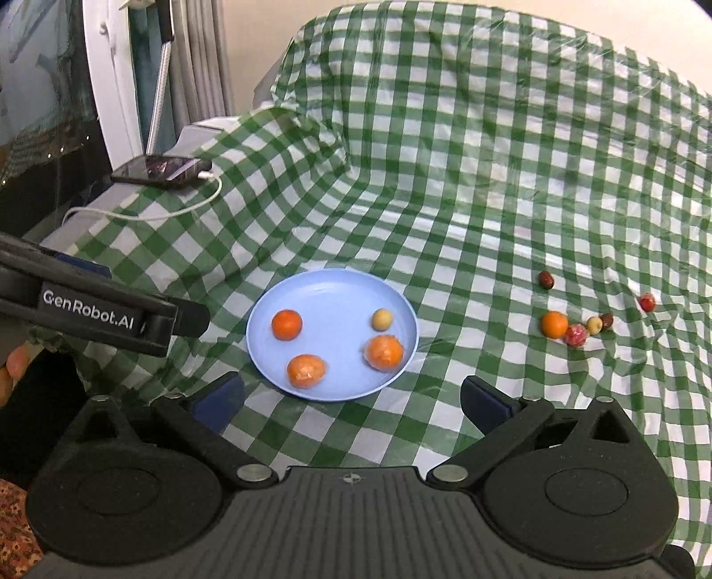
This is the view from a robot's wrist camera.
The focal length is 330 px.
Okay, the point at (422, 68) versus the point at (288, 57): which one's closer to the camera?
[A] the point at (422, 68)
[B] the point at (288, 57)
[A] the point at (422, 68)
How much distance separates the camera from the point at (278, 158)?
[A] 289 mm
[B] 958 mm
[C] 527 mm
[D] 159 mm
[C] 527 mm
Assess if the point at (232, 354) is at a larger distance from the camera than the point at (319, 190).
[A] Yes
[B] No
[B] No
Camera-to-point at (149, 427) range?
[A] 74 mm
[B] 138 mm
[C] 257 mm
[A] 74 mm
